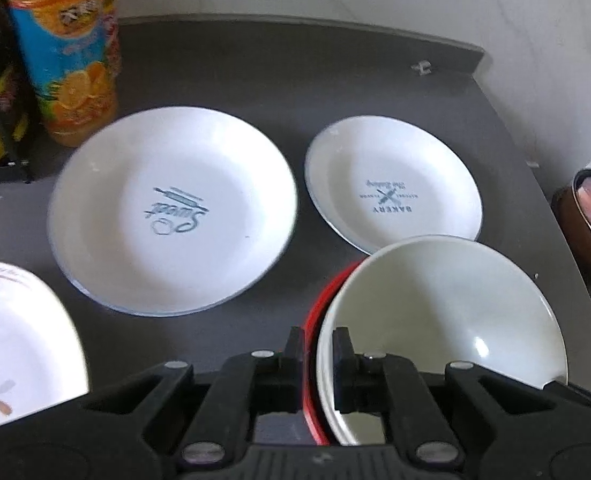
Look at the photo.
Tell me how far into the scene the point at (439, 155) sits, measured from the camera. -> About 0.391 m
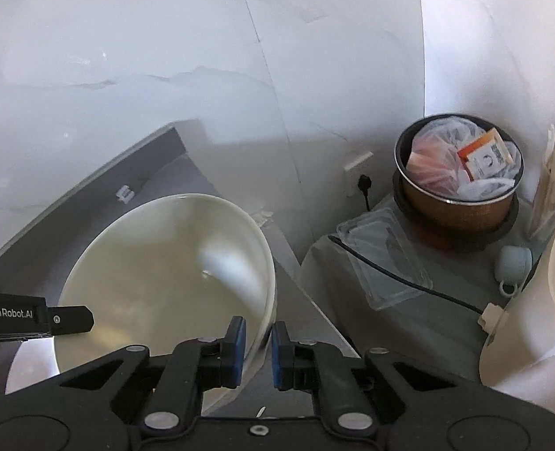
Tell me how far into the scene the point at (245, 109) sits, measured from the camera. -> About 0.478 m
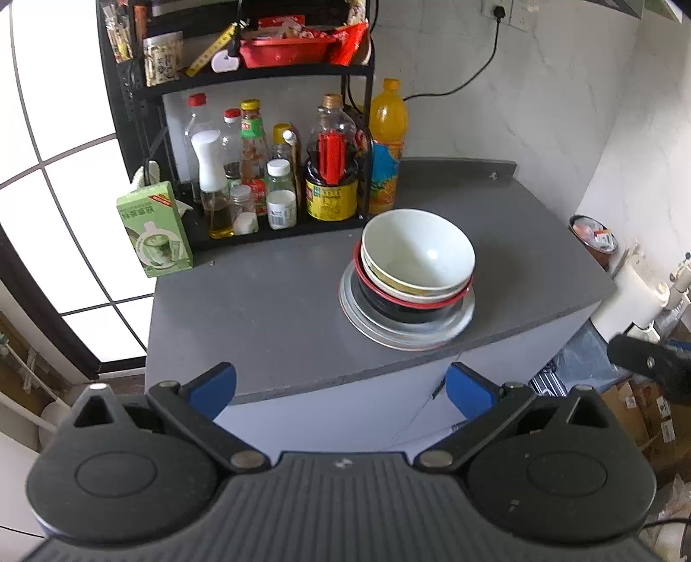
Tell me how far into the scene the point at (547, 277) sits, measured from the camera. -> About 0.580 m
